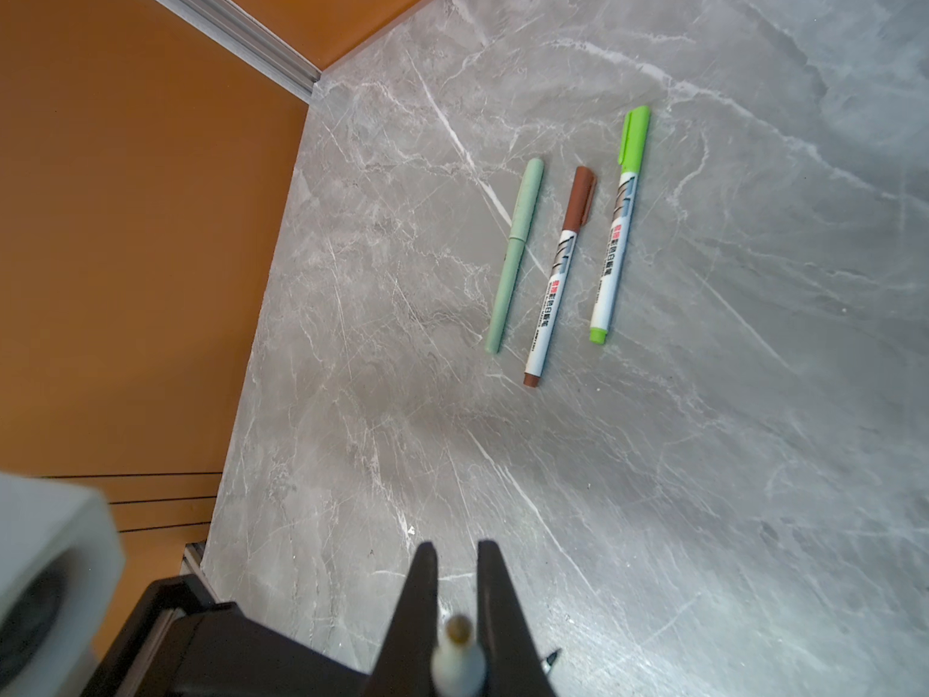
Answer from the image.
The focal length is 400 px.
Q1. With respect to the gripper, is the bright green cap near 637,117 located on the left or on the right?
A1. right

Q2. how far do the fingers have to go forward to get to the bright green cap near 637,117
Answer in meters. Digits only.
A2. 0.22

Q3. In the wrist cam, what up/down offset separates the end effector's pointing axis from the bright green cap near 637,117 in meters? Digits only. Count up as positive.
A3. +0.09

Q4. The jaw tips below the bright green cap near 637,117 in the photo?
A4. yes

